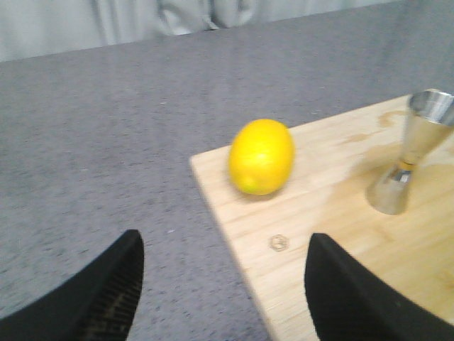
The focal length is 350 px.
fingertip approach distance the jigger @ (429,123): 16.5 centimeters.
